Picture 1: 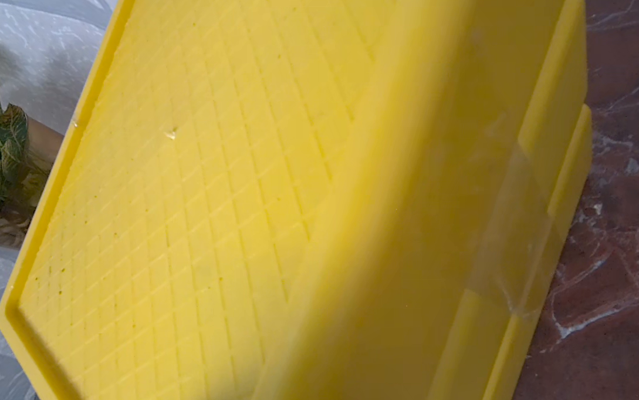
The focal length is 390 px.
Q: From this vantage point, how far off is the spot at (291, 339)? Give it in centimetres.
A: Around 8.0 centimetres.
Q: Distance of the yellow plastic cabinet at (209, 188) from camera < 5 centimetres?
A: No
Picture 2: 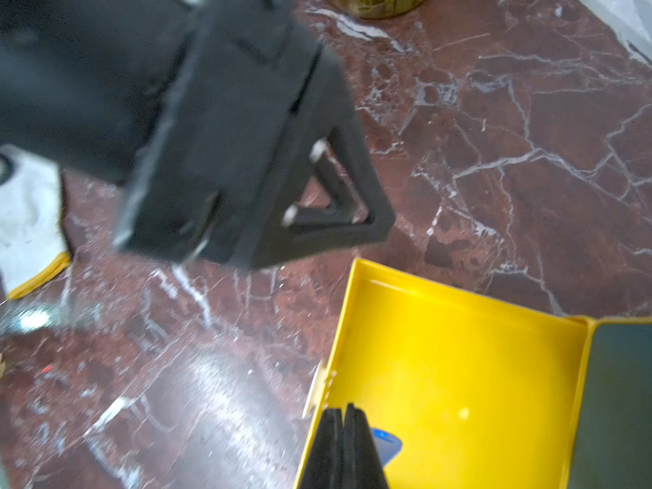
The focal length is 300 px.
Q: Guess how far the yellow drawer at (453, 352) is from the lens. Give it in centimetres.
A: About 24.1 centimetres from the camera.
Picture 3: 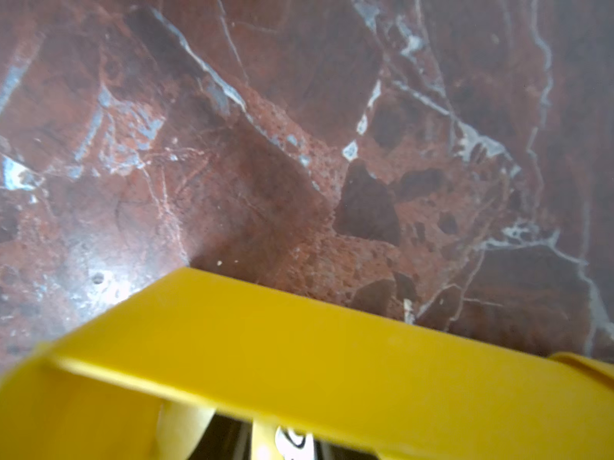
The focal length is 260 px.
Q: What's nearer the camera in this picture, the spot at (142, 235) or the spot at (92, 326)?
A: The spot at (92, 326) is in front.
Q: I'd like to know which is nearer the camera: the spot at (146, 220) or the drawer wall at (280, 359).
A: the drawer wall at (280, 359)
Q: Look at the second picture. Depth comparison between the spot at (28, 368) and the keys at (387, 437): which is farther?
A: Probably the spot at (28, 368).
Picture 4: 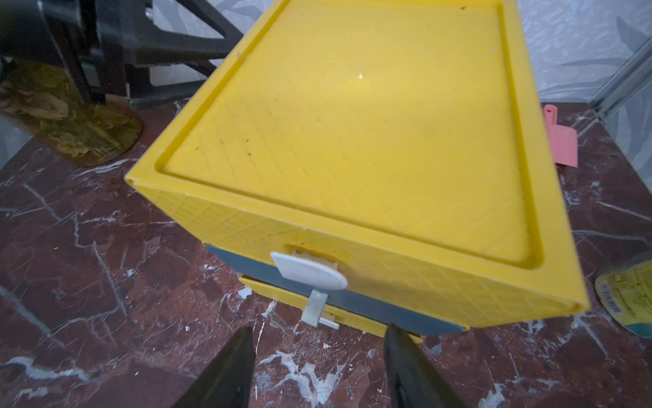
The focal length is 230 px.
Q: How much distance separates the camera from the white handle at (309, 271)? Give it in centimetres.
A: 11.1 centimetres from the camera.
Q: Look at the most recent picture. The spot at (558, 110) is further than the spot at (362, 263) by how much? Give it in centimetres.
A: It's 32.1 centimetres farther away.
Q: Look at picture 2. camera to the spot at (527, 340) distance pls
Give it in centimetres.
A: 23.4 centimetres, roughly.
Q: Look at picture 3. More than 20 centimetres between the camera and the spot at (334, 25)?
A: No
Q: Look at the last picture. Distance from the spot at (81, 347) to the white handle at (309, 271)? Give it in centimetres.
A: Just about 36.0 centimetres.
